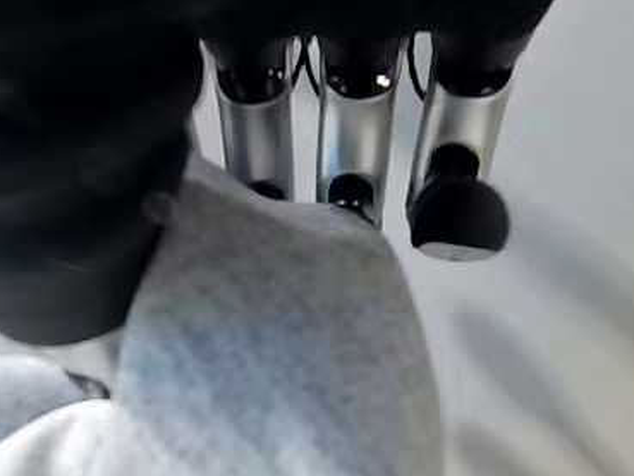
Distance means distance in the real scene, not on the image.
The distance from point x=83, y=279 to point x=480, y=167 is 8.8 cm.
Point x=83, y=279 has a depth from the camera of 8.1 cm.
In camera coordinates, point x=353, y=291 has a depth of 8.8 cm.
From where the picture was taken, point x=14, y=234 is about 7.1 cm away.
